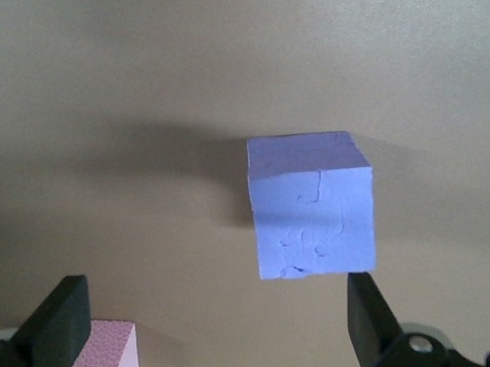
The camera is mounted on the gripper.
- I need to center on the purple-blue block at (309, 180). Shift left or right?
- right
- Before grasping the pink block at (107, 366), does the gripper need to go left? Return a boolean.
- true
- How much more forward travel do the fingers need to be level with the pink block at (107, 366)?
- Approx. 10.2 centimetres.
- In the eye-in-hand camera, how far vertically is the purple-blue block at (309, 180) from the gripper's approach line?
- Around 2.3 centimetres up, I think.
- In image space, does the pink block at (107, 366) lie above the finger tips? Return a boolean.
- False.
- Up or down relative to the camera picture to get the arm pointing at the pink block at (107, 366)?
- I'd say down.
